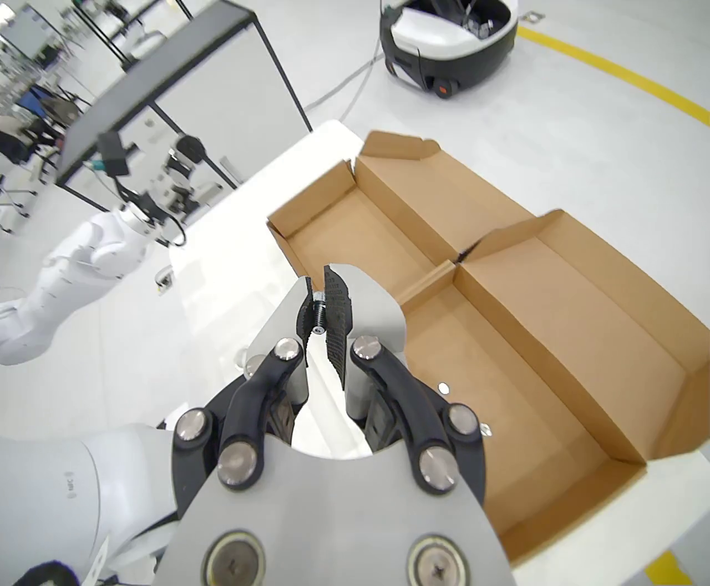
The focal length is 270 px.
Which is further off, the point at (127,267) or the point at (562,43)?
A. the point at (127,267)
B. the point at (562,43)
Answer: B. the point at (562,43)
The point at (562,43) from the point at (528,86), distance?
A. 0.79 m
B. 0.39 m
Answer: B. 0.39 m
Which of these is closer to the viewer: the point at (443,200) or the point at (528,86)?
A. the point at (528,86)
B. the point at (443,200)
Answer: B. the point at (443,200)
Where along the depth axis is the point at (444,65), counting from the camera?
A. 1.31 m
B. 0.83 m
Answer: A. 1.31 m
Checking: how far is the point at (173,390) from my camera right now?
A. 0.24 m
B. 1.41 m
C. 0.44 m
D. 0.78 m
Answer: B. 1.41 m
